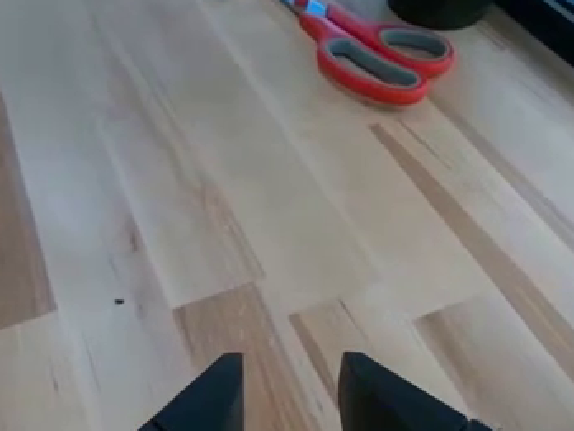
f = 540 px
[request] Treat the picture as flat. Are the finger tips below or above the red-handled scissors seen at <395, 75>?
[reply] below
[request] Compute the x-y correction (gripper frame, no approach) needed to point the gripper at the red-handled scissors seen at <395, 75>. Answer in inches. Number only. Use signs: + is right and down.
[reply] +2.8, -2.3
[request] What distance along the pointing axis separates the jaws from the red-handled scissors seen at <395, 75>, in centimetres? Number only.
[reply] 22.8
